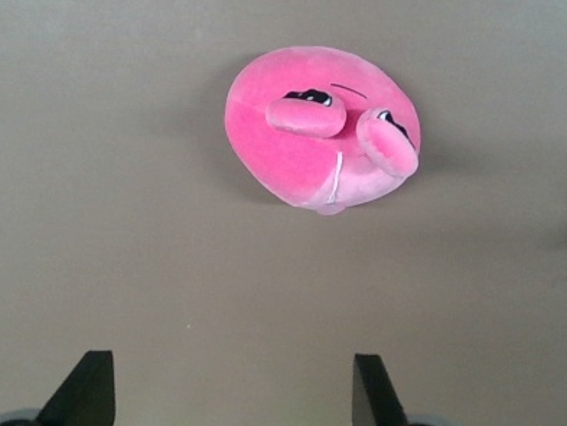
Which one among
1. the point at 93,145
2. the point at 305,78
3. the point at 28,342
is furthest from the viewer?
the point at 28,342

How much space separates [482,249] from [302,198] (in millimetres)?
243

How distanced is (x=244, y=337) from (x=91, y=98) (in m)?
0.321

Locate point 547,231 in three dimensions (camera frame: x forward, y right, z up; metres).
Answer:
(0.627, 0.292, -0.020)

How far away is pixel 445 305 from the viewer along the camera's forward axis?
65.0 cm

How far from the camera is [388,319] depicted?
2.149ft

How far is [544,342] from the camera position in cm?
66.1

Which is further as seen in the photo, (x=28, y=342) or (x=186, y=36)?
(x=28, y=342)

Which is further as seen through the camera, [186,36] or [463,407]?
[463,407]

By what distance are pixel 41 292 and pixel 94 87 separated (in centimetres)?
25.1

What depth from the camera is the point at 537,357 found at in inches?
26.18

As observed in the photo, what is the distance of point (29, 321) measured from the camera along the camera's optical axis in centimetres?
66.3

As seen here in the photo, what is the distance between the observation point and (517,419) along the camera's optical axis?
27.02 inches

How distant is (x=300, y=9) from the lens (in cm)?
56.7

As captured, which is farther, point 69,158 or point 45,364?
point 45,364

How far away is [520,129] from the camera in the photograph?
59.8cm

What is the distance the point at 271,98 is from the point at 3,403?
52.4 cm

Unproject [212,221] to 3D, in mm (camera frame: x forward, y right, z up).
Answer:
(628, -80, -9)

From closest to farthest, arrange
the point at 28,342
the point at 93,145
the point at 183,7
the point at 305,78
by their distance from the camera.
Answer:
the point at 305,78
the point at 183,7
the point at 93,145
the point at 28,342

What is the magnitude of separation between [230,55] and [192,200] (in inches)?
6.40

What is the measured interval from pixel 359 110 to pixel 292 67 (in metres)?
0.074

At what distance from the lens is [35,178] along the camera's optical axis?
0.617 m

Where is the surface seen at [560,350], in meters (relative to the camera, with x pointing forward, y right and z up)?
(0.662, 0.322, -0.159)
